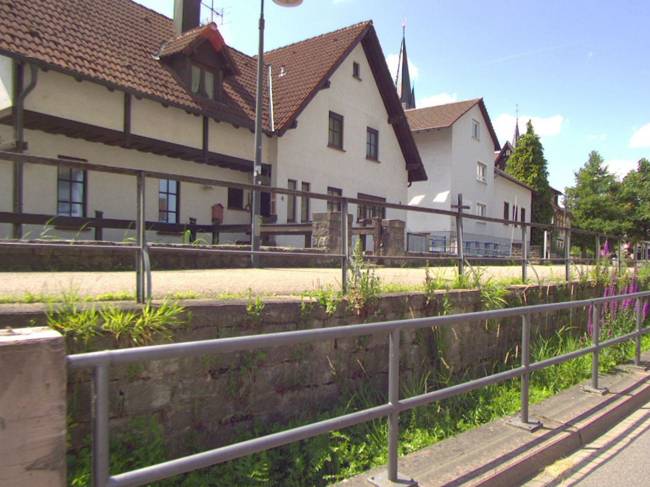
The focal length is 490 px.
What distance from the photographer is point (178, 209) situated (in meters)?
14.6

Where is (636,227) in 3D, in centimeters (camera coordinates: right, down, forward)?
(4217, -212, 6514)

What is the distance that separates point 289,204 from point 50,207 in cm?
706

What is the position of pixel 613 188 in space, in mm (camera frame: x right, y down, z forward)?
(41301, -7587, 68935)

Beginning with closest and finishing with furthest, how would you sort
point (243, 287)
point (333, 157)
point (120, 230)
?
point (243, 287)
point (120, 230)
point (333, 157)

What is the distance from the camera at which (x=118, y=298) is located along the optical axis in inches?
145

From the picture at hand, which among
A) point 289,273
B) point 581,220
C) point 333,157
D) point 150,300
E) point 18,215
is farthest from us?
point 581,220

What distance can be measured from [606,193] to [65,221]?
68.6 meters

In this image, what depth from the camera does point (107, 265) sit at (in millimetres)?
6397

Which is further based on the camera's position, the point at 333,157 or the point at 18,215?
the point at 333,157

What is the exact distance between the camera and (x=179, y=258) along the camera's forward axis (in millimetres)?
7238

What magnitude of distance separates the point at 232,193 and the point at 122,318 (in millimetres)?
13257

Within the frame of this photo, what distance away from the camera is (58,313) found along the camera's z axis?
3.10 metres

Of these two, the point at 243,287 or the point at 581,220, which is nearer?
the point at 243,287

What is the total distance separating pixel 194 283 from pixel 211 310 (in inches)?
42.1

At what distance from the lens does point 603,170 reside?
68053 millimetres

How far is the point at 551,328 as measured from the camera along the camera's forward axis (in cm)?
764

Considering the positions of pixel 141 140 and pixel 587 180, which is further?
pixel 587 180

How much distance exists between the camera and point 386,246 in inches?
460

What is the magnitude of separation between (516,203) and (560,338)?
3600 cm

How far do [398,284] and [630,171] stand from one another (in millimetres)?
78473

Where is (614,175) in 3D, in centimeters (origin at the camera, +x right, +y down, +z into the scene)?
(4018, -902, 6700)

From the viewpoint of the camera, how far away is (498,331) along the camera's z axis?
20.3ft
